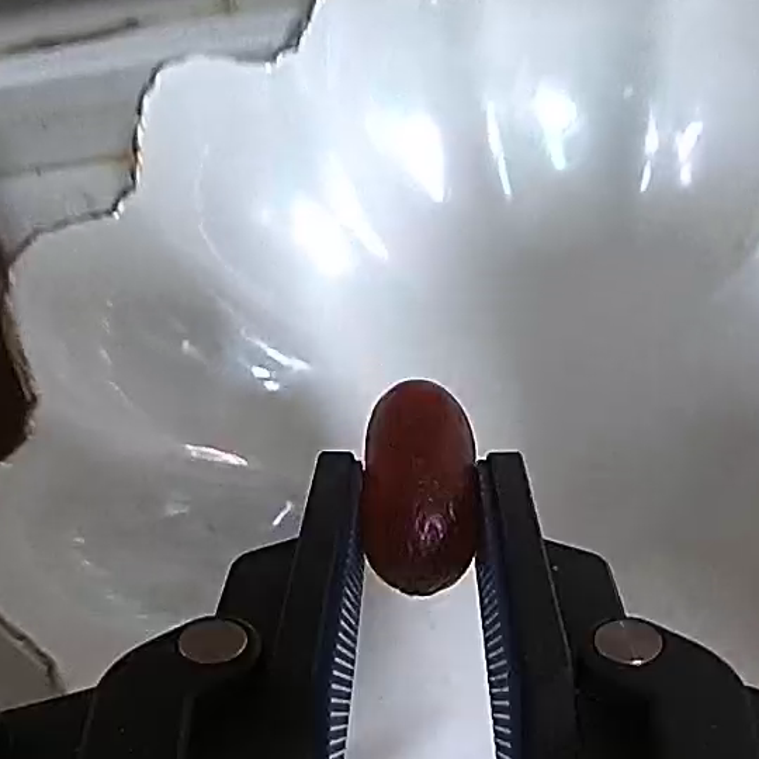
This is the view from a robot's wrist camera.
Which side of centre, left or right, is the only one the part of the white scalloped bowl at [680, 232] is absent from?
(A) right
(B) left

B

If the white scalloped bowl at [680, 232] were knocked straight sideways toward the closer of the photo's left and right edges, which edge would it head for, left or right?
(A) left
(B) right

B

